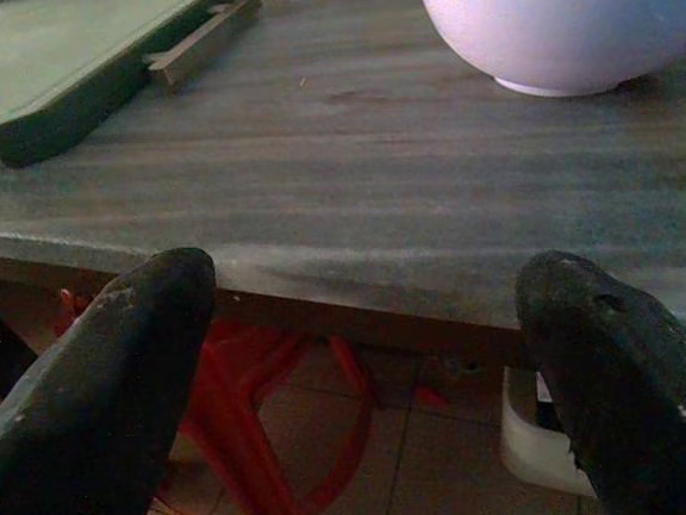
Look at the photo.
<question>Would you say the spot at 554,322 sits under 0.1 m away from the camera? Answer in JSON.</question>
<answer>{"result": true}</answer>
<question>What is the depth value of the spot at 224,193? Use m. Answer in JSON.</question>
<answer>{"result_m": 0.180}</answer>
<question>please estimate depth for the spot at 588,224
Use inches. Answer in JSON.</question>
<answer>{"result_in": 5.6}</answer>
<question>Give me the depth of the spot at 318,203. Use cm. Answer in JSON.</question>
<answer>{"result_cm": 16.8}</answer>
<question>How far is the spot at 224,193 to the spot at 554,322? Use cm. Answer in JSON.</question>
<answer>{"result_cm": 13.0}</answer>
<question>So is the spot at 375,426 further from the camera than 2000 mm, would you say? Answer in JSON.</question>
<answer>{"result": false}</answer>
